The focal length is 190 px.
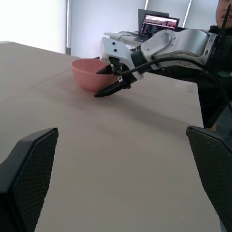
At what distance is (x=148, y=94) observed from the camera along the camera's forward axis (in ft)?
1.629

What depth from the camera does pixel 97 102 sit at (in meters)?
0.421

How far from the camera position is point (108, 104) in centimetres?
41.9

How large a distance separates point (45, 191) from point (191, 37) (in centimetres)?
34.2

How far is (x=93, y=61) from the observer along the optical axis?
0.542 metres

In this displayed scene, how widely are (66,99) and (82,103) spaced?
0.134 feet

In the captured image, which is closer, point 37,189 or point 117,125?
point 37,189

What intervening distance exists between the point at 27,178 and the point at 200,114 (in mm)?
438

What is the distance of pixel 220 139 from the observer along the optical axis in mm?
79

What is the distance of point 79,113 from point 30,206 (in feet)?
1.025

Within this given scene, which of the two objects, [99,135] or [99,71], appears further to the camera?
[99,71]

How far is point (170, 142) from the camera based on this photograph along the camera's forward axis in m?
0.334

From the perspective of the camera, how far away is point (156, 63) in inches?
14.29

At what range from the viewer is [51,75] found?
524 mm

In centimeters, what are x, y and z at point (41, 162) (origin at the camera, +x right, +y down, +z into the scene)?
(-3.1, 2.0, 7.7)

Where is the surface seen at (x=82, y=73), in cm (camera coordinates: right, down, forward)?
(-7.9, -10.0, 43.9)

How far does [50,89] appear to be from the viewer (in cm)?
44.4

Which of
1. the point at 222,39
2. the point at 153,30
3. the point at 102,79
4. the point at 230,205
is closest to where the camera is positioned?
the point at 230,205

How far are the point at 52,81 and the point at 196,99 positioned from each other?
38.5 centimetres

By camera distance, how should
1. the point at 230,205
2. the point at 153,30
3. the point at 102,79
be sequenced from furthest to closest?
1. the point at 153,30
2. the point at 102,79
3. the point at 230,205

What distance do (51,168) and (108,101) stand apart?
13.51 inches

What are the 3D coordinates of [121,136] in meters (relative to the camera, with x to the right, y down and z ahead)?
(0.009, 0.036, 0.325)

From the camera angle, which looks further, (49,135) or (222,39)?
(222,39)
